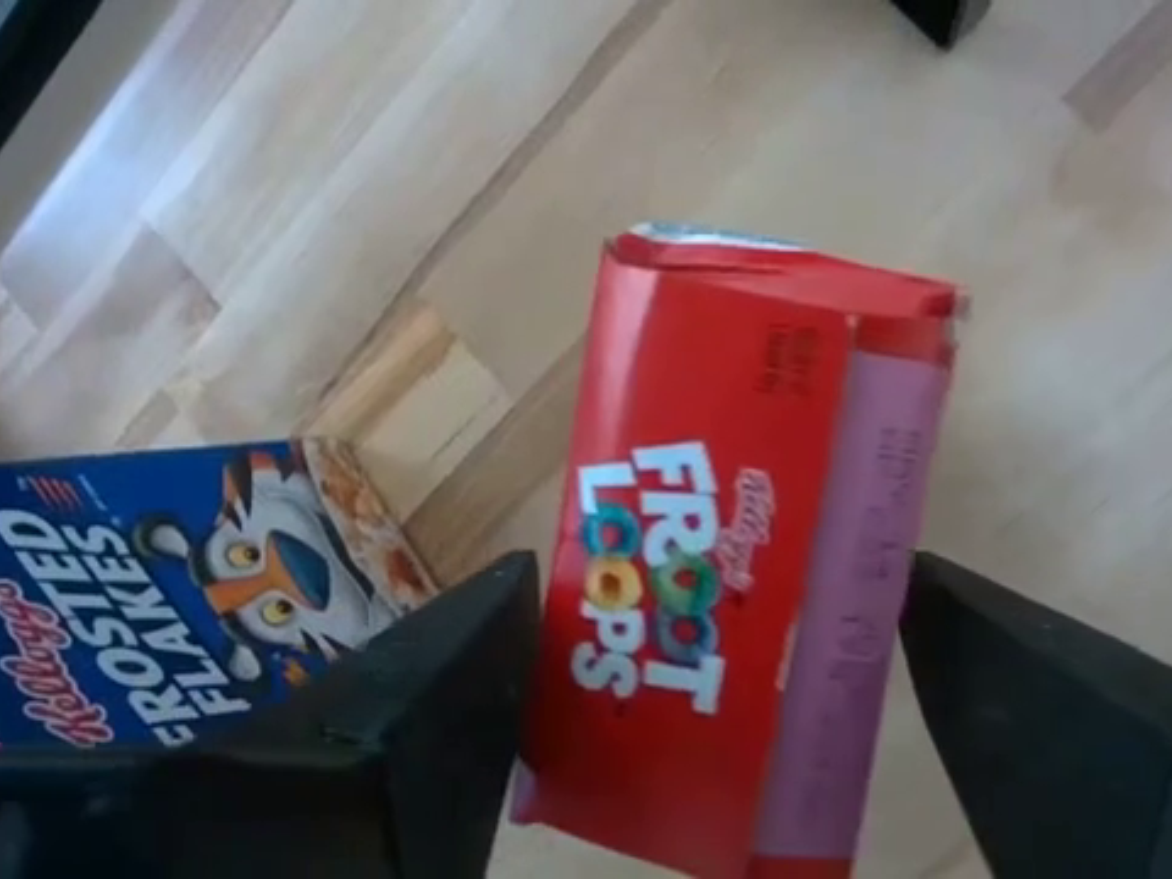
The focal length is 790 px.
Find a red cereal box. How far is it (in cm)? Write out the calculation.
Position in the image: (770, 345)
Edges: (562, 524), (904, 592)
Apparent size = √((904 − 562)² + (592 − 524)²) = 349 px
Actual size ≈ 3.7 cm
Depth = focal length × actual size / apparent size = 790 × 3.7 / 349 = 8.4 cm
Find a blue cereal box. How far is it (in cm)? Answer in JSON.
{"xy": [113, 594], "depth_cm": 14.0}
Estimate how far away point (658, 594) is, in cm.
8.3
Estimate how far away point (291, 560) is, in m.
0.181
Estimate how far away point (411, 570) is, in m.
0.219
